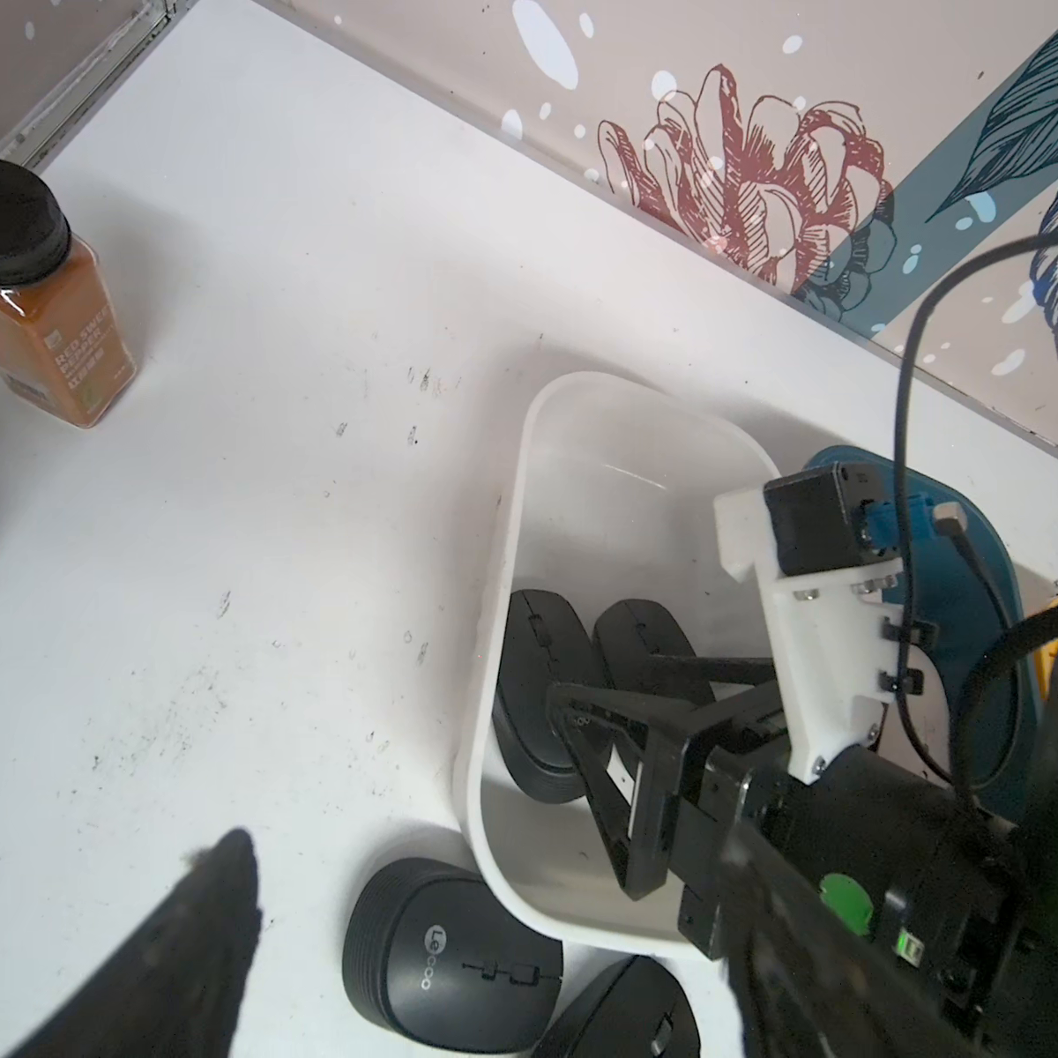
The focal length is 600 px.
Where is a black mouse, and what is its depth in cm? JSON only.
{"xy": [450, 975], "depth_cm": 23.7}
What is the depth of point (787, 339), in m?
0.483
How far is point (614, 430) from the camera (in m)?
0.362
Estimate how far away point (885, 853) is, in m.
0.169
